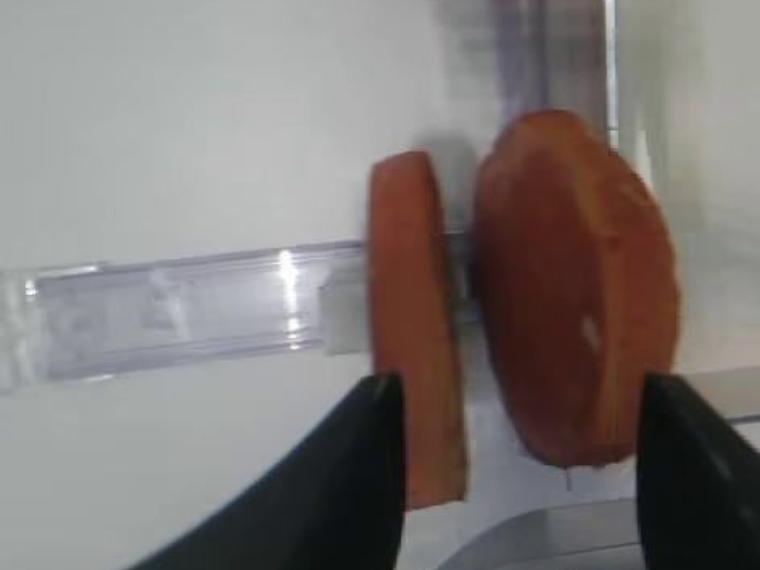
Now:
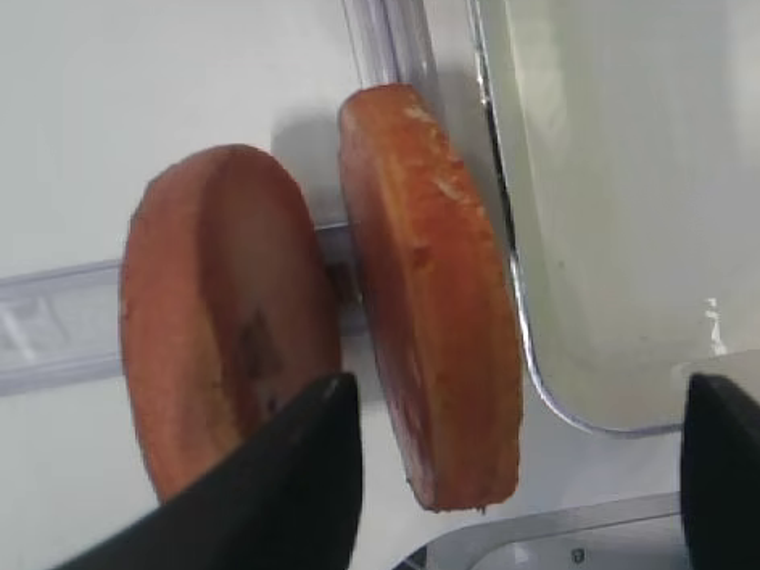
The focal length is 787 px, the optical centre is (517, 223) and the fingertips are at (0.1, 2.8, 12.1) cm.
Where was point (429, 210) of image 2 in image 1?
[619, 208]
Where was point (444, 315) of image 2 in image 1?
[631, 291]
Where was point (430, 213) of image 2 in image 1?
[620, 211]
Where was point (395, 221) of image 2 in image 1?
[591, 215]
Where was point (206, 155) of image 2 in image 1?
[409, 157]
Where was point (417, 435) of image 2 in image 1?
[570, 402]
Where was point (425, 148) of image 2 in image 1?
[608, 162]
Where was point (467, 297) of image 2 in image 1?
[648, 277]
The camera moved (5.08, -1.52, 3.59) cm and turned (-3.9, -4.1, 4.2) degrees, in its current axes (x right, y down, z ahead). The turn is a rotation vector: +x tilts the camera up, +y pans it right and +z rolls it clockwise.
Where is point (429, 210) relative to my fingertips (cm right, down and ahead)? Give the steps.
Same point in image 1: (619, 208)
Lens distortion: small
With the camera's turn undone = (619, 208) rotated by (3.9, 4.1, -4.2) degrees = (674, 144)
Disparity in x = 674 - 429 = 245 px
Pixels from centre = 674 - 517 = 157 px
Depth = (focal length × move right - pixels from centre × move ahead) / disparity = (787 × 5.08 - 157 × 3.59) / 245 = (3997.96 - 563.63) / 245 = 3434.33 / 245 = 14.0 cm
Right of the camera = (x - centre x) × depth / focal length = (429 - 517) × 14.0 / 787 = -1.6 cm
Down from the camera = (y - centre y) × depth / focal length = (210 - 223) × 14.0 / 787 = -0.2 cm
Offset = (right, down, depth) - fingertips = (-1.6, -0.2, 14.0) - (0.1, 2.8, 12.1) = (-1.7, -3.0, 1.9) cm
Between the fingers? no
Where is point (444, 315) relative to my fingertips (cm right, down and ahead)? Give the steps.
Same point in image 1: (631, 291)
Lens distortion: small
With the camera's turn undone = (631, 291) rotated by (3.9, 4.1, -4.2) degrees = (691, 227)
Disparity in x = 691 - 444 = 247 px
Pixels from centre = 691 - 517 = 174 px
Depth = (focal length × move right - pixels from centre × move ahead) / disparity = (787 × 5.08 - 174 × 3.59) / 247 = (3997.96 - 624.66) / 247 = 3373.3 / 247 = 13.7 cm
Right of the camera = (x - centre x) × depth / focal length = (444 - 517) × 13.7 / 787 = -1.3 cm
Down from the camera = (y - centre y) × depth / focal length = (315 - 223) × 13.7 / 787 = 1.6 cm
Offset = (right, down, depth) - fingertips = (-1.3, 1.6, 13.7) - (0.1, 2.8, 12.1) = (-1.4, -1.2, 1.6) cm
Between the fingers? no
